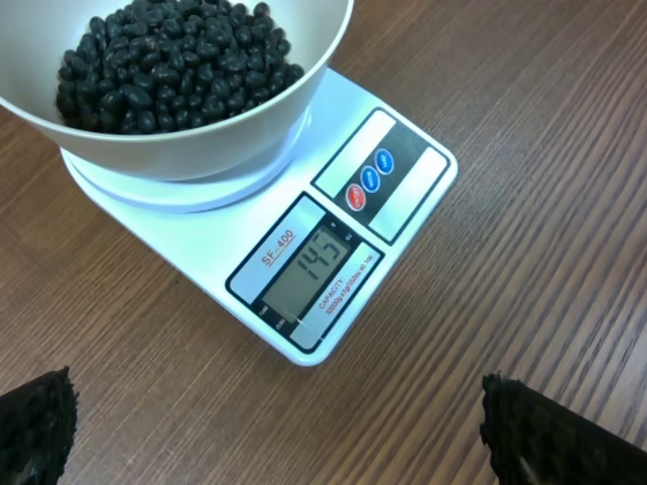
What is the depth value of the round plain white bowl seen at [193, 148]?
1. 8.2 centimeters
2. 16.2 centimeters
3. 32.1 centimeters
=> 2.
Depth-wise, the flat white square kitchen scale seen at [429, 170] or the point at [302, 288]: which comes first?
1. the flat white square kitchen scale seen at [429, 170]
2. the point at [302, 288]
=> 2.
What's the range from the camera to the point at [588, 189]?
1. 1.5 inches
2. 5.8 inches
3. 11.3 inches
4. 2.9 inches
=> 3.
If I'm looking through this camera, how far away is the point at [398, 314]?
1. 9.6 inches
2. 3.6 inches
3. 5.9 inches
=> 1.
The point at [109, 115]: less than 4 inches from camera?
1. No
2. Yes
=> 1.
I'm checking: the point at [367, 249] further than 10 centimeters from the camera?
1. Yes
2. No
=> 1.
